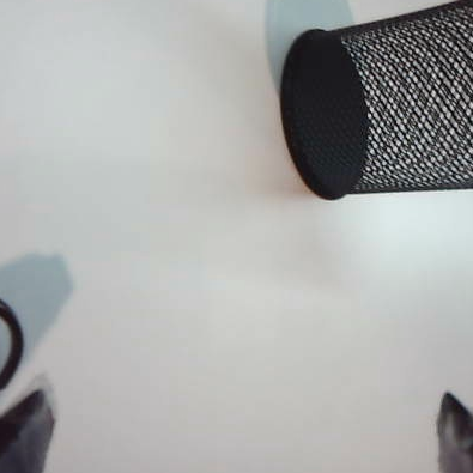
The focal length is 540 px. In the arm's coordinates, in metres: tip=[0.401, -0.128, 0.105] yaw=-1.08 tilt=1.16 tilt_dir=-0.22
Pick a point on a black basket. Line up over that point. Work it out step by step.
Black basket: at (431, 98)
Where the gripper would land: (17, 387)
Error right in the picture ≈ 0.119 m
Error up in the picture ≈ 0.109 m
Picture right, in the arm's axes = (cos(yaw), sin(yaw)) = (cos(-1.08), sin(-1.08)) = (0.471, -0.882)
Picture up, in the arm's axes = (-sin(yaw), cos(yaw)) = (0.882, 0.471)
Move = error right * picture right + error up * picture up = 0.119 * (0.471, -0.882) + 0.109 * (0.882, 0.471) = (0.152, -0.054) m
Goal = tip + move = (0.401, -0.128) + (0.152, -0.054) = (0.553, -0.182) m
Length of the move = sqrt(0.152^2 + (-0.054)^2) = 0.161 m
Lined up before the move (within 0.02 m)? 0.161 >= 0.02, so no
